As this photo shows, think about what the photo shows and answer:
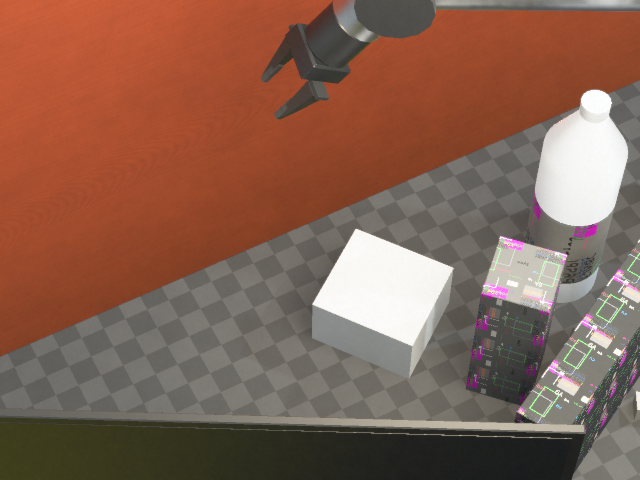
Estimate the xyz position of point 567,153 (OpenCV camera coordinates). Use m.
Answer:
(0.253, -0.089, 1.707)

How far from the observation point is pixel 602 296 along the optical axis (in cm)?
167.9

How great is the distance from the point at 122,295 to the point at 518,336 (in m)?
0.896

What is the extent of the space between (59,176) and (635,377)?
0.803 meters

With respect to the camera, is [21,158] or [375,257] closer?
[375,257]

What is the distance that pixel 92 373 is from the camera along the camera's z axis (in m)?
1.851

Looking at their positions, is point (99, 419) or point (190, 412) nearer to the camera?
point (99, 419)

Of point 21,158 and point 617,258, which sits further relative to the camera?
point 21,158

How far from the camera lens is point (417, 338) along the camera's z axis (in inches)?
70.89

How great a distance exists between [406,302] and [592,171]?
25.6 centimetres

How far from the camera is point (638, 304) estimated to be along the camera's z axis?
1.673m

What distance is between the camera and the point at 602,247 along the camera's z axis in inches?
72.77

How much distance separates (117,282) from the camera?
7.977 feet

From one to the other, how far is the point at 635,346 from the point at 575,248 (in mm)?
155

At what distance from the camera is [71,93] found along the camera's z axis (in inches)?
81.06

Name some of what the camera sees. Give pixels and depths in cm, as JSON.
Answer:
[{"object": "box", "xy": [381, 303], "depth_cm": 181.8}]

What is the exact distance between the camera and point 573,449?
1308mm

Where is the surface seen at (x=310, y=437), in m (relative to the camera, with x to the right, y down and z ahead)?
(-0.007, 0.154, 1.303)
